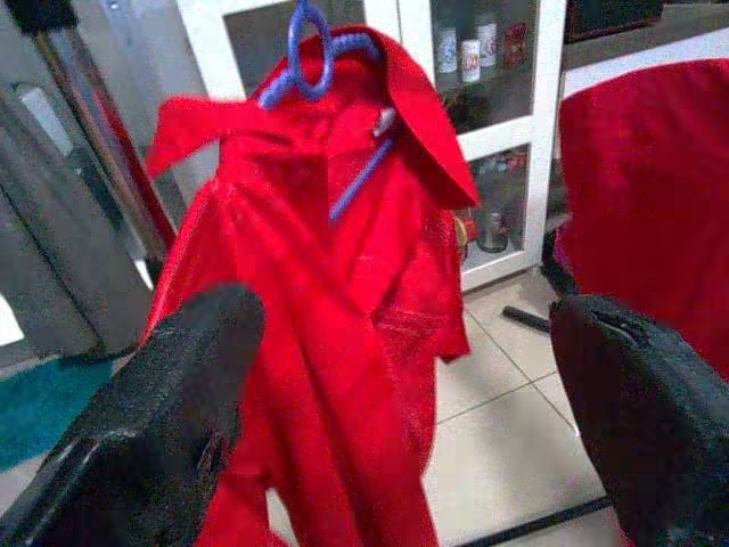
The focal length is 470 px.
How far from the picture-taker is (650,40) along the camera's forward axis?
1.004 m

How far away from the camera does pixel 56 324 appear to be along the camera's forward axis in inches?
39.79

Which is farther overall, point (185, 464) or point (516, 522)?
point (516, 522)

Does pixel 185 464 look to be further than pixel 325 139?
No

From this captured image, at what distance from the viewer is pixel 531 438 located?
88.8 centimetres

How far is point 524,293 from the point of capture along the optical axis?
3.898 feet

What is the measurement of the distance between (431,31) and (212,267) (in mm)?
808

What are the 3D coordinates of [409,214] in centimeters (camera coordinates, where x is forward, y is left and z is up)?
(29.8, -2.7, 3.6)

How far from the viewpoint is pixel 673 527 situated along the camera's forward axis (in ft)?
0.203

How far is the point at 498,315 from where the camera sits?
114.5 cm

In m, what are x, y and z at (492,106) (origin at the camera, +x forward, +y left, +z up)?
(0.976, -0.262, 0.346)

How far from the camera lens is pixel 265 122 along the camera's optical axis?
187 millimetres

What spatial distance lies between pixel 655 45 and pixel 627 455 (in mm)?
1220

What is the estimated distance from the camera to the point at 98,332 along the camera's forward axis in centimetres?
110.3

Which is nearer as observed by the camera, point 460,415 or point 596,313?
point 596,313

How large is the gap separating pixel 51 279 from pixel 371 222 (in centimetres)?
97.8

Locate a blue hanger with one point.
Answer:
(306, 51)

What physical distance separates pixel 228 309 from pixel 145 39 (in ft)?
3.516
